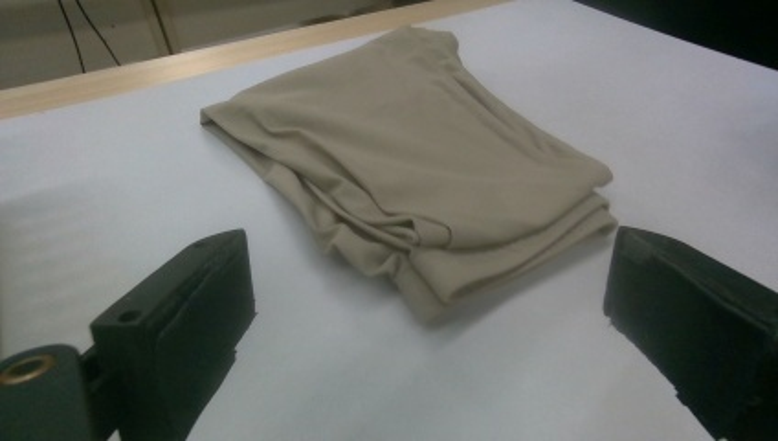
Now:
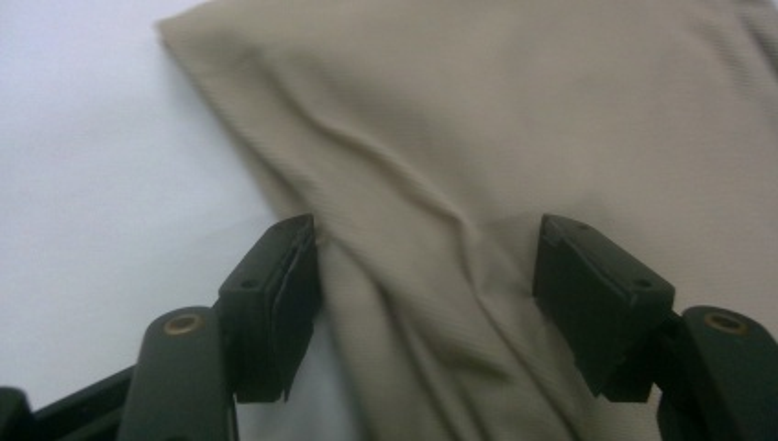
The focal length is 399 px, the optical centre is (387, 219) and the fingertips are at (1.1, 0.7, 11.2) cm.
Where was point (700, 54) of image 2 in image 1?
[434, 90]
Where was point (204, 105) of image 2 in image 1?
[224, 144]
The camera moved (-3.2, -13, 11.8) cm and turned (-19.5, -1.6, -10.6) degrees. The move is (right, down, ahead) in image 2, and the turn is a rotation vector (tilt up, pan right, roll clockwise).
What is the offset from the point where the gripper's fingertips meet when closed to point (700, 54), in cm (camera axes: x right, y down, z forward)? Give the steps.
In image 1: (434, 90)
Lens distortion: small
Corrected for the turn = (434, 90) rotated by (19.5, 1.6, 10.6) degrees = (497, -71)
Disparity in x = 497 − 700 = -203 px
Pixels from centre = 497 − 387 = 110 px
Depth = (focal length × move right − pixels from centre × move ahead) / disparity = (399 × (-3.2) − 110 × 11.8) / (-203) = (-1276.8 − 1298) / (-203) = -2574.8 / (-203) = 12.7 cm
Right of the camera = (x − centre x) × depth / focal length = (700 − 387) × 12.7 / 399 = 10.0 cm
Down from the camera = (y − centre y) × depth / focal length = (54 − 219) × 12.7 / 399 = -5.3 cm
From the fingertips = (right, down, depth) − fingertips = (10.0, -5.3, 12.7) − (1.1, 0.7, 11.2) = (8.9, -6.0, 1.5) cm
If I closed now, would that point be between the fingertips? no
